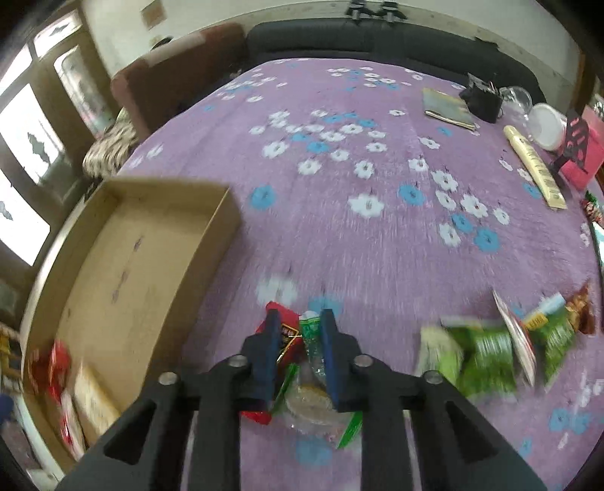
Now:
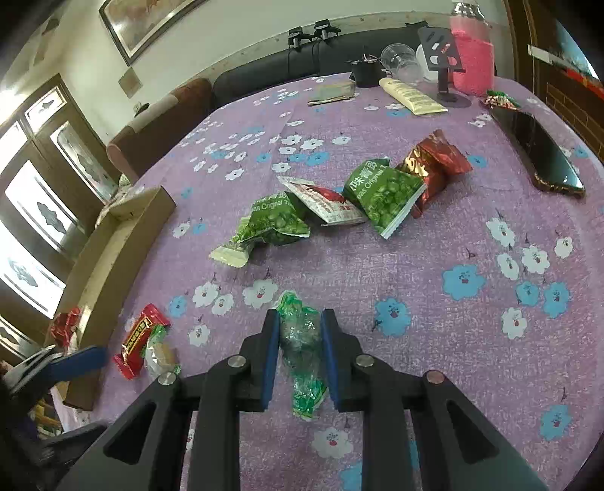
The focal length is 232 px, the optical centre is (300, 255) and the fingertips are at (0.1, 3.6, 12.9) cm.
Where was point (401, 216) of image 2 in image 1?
[556, 372]
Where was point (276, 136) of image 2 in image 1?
[418, 158]
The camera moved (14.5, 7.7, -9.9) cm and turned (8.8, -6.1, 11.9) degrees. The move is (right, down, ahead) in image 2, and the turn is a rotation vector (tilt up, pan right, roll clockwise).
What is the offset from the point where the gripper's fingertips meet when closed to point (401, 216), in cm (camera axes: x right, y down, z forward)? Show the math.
Match in image 1: (556, 372)
Lens distortion: too large to triangulate
Estimated depth: about 13.7 cm
Right of the camera: about 6.4 cm
Down from the camera: about -2.5 cm
From the fingertips = (right, down, depth) - fingertips = (6.4, -2.5, 13.7) - (0.1, 3.6, 12.9) = (6.3, -6.1, 0.8) cm
Is that point where the fingertips would close? no
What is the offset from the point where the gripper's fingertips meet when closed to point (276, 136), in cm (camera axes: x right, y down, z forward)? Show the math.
Match in image 1: (418, 158)
Lens distortion: too large to triangulate
Estimated depth: about 29.7 cm
Right of the camera: about -3.5 cm
Down from the camera: about -16.9 cm
From the fingertips = (right, down, depth) - fingertips = (-3.5, -16.9, 29.7) - (0.1, 3.6, 12.9) = (-3.6, -20.5, 16.8) cm
Is that point where the fingertips would close? no
